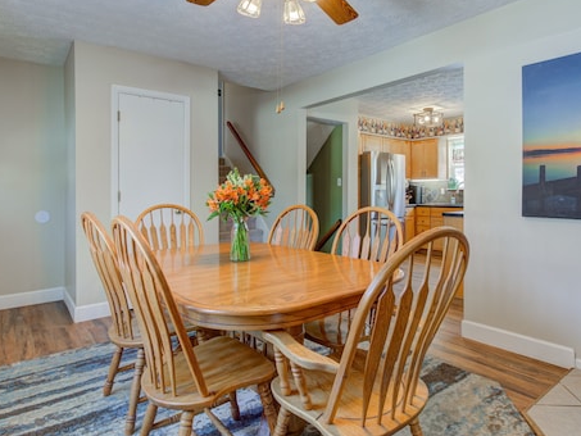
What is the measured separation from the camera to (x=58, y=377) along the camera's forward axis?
7.78ft

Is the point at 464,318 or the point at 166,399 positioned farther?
the point at 464,318

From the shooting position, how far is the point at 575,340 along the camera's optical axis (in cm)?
217

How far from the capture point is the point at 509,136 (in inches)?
94.4

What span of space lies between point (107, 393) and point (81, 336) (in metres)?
1.11

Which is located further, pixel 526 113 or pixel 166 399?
pixel 526 113

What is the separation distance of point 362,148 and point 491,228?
12.5 ft

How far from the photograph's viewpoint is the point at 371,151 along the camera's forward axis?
5.74 meters

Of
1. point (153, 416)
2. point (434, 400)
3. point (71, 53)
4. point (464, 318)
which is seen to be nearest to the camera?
point (153, 416)

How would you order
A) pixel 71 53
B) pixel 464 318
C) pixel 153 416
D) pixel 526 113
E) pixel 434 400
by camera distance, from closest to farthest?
pixel 153 416 → pixel 434 400 → pixel 526 113 → pixel 464 318 → pixel 71 53

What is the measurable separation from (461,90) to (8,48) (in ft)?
15.5

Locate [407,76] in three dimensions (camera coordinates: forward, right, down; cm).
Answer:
(299, 99, -120)

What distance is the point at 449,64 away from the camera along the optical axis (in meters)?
2.69

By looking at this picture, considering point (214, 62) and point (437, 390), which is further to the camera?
point (214, 62)

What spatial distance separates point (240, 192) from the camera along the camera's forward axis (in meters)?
1.82

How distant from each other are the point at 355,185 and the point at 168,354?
413cm

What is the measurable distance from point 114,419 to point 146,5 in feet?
8.12

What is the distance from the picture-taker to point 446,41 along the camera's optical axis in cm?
268

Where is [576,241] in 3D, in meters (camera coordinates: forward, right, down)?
(2.13, 1.74, 0.14)

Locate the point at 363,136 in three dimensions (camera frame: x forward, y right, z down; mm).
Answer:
(6143, 1255, -1391)

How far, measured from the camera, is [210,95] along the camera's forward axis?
13.0 ft

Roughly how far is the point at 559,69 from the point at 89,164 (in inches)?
143

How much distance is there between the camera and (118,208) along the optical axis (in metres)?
3.52
